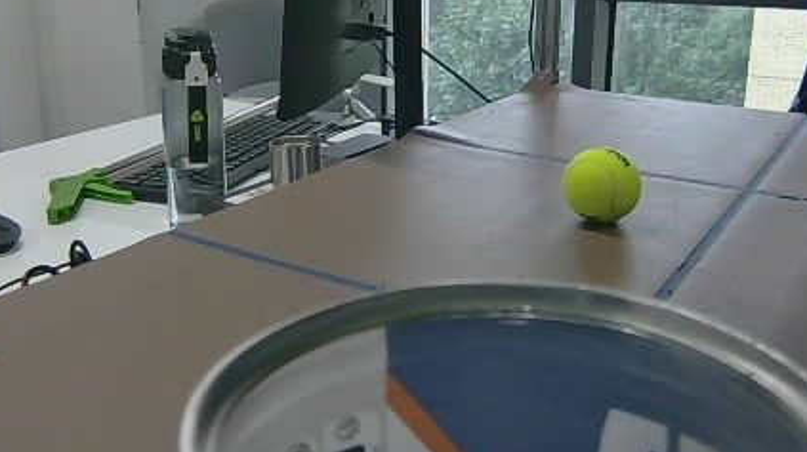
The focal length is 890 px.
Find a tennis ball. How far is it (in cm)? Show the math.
Location: (603, 185)
Opposite edges: (563, 184), (640, 184)
Span in pixels = 640 - 563 = 77 px
Physical span ~ 6.5 cm
Depth = focal length * physical span / span in pixels = 890 * 6.5 / 77 = 75.1 cm
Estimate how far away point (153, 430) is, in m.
0.471
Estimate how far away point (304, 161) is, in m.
0.974
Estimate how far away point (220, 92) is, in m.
1.023
